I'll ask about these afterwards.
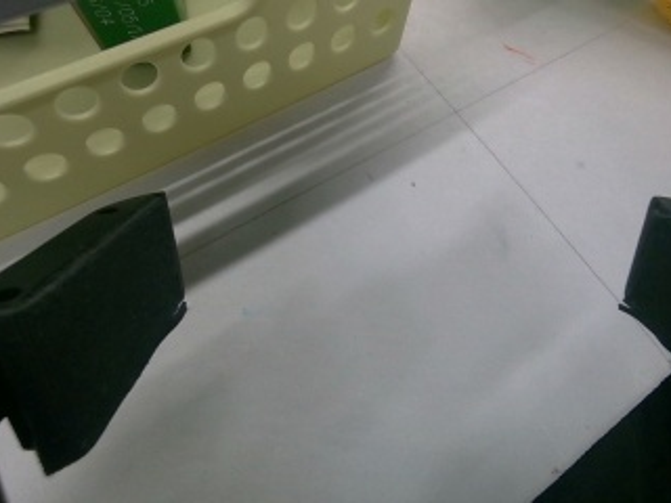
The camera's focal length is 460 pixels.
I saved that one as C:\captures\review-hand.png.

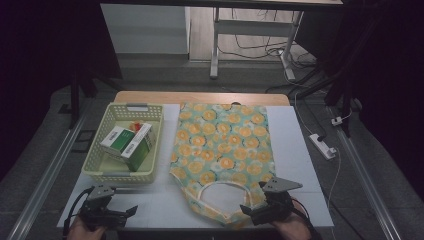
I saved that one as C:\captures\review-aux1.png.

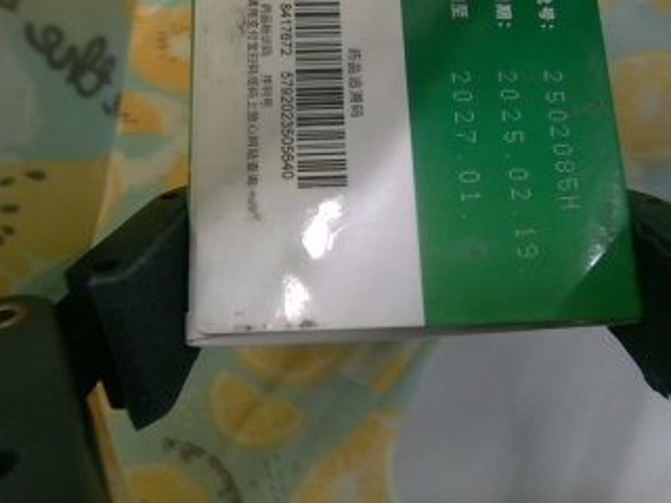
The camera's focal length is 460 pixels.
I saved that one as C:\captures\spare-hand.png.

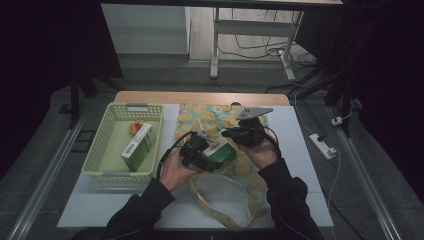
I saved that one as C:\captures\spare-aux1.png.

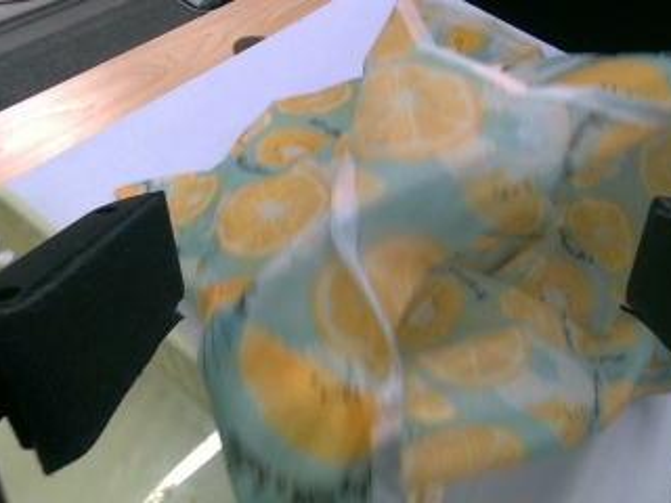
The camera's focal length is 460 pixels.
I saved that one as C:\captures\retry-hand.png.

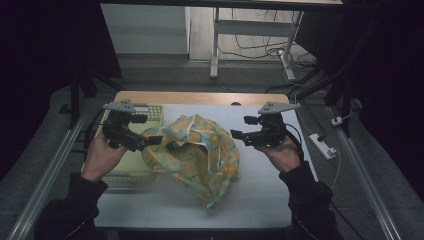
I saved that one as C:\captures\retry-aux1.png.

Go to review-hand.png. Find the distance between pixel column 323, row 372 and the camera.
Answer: 0.127 metres
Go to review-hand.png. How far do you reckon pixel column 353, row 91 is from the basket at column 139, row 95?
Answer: 0.074 metres
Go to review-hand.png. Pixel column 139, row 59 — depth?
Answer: 0.110 metres
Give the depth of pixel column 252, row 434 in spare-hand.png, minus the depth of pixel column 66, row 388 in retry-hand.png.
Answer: 0.089 metres
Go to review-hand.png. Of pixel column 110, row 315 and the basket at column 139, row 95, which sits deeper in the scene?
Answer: the basket at column 139, row 95
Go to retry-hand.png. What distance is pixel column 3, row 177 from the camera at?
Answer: 0.389 metres
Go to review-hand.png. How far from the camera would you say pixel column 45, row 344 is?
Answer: 0.060 metres
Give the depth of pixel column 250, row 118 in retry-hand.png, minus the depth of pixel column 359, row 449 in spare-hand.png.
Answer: 0.259 metres
